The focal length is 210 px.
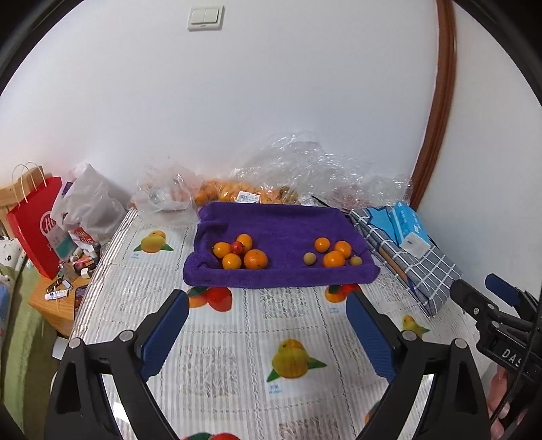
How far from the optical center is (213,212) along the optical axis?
0.452 meters

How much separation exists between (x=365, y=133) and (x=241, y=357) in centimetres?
67.1

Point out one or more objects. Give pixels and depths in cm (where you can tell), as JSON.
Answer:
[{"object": "red paper bag", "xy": [37, 226]}, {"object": "purple towel", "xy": [281, 226], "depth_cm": 49.0}, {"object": "small red fruit", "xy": [237, 247], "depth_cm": 36.7}]

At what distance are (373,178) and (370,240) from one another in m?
0.303

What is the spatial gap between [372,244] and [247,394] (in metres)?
0.410

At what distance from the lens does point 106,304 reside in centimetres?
26.0

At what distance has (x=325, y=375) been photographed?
23.4cm

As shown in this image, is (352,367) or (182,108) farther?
(182,108)

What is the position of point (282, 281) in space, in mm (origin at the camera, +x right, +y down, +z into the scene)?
(26, 80, 347)

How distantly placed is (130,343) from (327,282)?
1.144 feet

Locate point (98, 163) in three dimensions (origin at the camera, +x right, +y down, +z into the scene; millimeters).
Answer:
(-553, -231, 484)

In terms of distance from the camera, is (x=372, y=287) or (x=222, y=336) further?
(x=372, y=287)

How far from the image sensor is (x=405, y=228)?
444 mm

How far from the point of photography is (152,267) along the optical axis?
1.130 feet

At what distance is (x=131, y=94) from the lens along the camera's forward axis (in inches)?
15.27

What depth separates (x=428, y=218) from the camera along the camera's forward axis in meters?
0.633

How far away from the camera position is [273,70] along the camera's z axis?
16.54 inches

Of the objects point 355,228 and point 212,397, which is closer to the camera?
point 212,397
